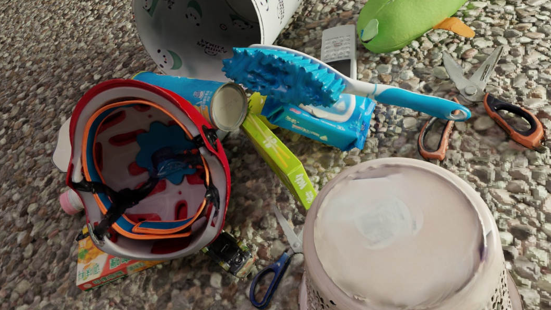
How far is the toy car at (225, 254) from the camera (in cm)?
64.0
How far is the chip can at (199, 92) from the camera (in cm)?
73.1
